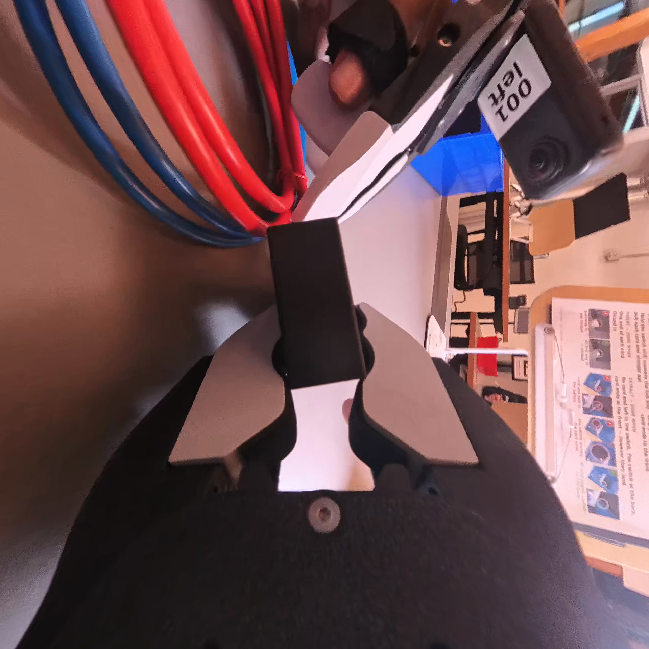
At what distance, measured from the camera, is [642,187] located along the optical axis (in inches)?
149.50

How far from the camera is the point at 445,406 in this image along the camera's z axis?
0.247ft

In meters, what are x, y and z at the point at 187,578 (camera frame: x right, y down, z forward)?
(-0.021, 0.039, 0.042)

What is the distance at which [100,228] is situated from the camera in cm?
8.9

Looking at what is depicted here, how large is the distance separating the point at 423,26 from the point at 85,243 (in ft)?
0.541

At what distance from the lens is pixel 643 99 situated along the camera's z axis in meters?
3.709

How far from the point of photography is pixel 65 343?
82 mm

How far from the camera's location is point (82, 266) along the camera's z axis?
8.5 cm

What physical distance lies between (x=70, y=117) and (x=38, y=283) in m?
0.047

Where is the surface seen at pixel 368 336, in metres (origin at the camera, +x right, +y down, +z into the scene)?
(0.016, 0.005, 0.102)

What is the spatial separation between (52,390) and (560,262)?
5.537m

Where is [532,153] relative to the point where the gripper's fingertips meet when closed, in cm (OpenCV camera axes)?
(12.2, -9.2, 1.5)

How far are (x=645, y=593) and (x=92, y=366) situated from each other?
257.9 centimetres

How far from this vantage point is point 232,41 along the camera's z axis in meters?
0.130

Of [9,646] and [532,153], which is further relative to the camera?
[532,153]

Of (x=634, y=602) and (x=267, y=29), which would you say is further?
(x=634, y=602)

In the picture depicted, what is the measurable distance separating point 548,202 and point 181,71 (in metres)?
5.956

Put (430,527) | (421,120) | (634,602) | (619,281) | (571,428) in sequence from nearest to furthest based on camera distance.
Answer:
(430,527) → (421,120) → (571,428) → (634,602) → (619,281)

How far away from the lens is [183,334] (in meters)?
0.111

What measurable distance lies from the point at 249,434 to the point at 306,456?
0.425ft

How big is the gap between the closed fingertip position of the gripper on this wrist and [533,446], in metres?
0.388

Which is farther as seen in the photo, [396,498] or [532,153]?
[532,153]

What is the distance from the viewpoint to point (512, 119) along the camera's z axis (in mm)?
161

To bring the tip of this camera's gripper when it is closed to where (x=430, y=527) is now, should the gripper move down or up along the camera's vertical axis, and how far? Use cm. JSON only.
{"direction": "down", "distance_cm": 4.4}

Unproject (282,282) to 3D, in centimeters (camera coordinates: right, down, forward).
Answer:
(-1.3, -1.3, 8.5)

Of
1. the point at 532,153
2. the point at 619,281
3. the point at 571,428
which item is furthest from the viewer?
the point at 619,281

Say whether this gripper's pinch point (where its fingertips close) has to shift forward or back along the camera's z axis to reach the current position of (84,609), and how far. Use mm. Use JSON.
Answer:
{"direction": "back", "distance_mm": 105}
